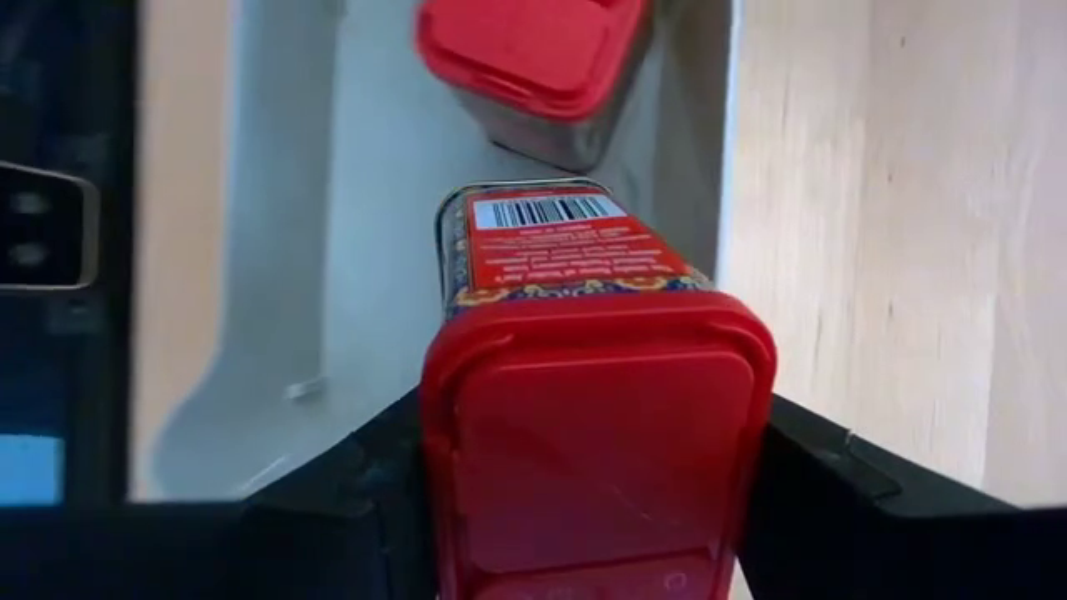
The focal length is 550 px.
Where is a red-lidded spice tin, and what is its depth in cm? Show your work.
Location: (597, 375)
Edges: (420, 389), (771, 389)
Size in the image = 771 - 420 = 351 px
Real size ≈ 4.7 cm
Depth = focal length × real size / size in the image = 550 × 4.7 / 351 = 7.4 cm
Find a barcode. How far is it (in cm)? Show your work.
Location: (509, 214)
Edges: (474, 215), (615, 206)
Size in the image = √((615 - 474)² + (215 - 206)²) = 141 px
Real size ≈ 3.0 cm
Depth = focal length × real size / size in the image = 550 × 3.0 / 141 = 11.7 cm
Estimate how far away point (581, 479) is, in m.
0.07
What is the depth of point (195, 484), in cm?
21.9
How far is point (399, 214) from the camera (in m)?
0.21
